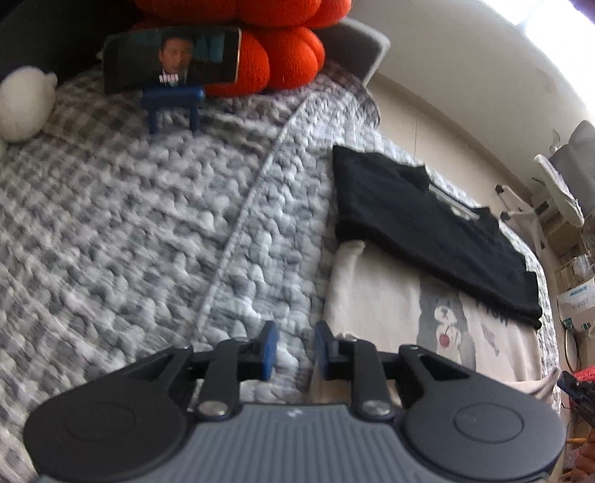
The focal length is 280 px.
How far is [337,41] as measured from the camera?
0.453 meters

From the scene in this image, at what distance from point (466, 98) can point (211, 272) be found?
217.2cm

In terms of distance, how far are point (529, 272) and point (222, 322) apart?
476mm

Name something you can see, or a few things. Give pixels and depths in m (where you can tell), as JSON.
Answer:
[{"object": "phone", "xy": [173, 60], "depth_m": 0.230}, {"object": "blue stand", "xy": [173, 102], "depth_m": 0.256}, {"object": "white plush toy", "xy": [22, 104]}]

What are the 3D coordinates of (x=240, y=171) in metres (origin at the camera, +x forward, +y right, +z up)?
(0.288, -0.057, 0.098)

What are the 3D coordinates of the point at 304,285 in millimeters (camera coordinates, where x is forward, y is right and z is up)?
(228, 9, -20)

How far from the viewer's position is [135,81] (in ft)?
0.743

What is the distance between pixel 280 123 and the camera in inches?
13.60

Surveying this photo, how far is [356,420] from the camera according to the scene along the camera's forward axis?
2.28 inches

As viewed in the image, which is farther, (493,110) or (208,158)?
(493,110)

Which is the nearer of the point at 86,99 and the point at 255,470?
the point at 255,470

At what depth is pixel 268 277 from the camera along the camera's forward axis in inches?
8.84

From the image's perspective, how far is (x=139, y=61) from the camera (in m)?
0.214

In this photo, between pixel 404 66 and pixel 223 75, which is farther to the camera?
pixel 404 66

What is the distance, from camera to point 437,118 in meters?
1.684

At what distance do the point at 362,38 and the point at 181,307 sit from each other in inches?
23.64

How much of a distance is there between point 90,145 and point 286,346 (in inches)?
12.57

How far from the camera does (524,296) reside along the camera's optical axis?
0.314 meters
